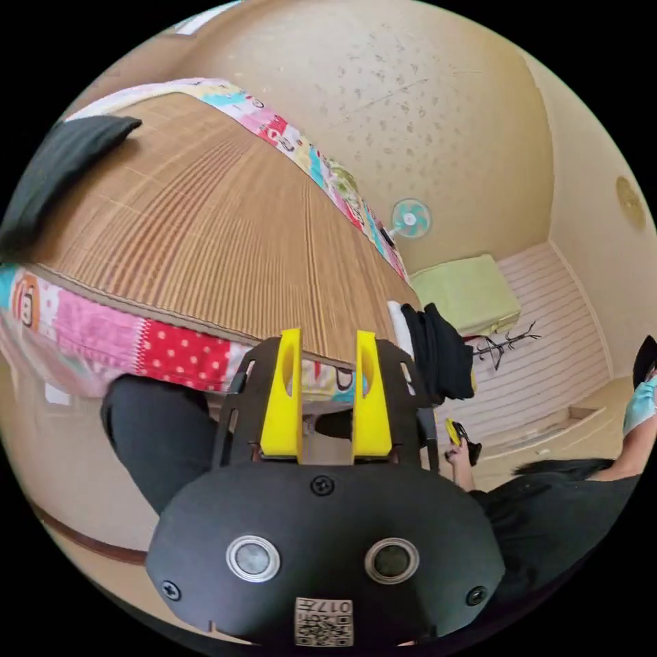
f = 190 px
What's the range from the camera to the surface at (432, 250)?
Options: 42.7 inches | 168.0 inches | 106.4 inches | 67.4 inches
106.4 inches
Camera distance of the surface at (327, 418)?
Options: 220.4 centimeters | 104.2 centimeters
104.2 centimeters
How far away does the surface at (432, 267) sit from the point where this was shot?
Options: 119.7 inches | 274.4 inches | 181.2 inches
119.7 inches
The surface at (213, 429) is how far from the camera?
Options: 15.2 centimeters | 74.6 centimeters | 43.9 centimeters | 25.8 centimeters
25.8 centimeters
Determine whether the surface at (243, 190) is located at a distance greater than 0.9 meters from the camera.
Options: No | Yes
No
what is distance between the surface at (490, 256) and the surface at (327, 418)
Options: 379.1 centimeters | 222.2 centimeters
379.1 centimeters
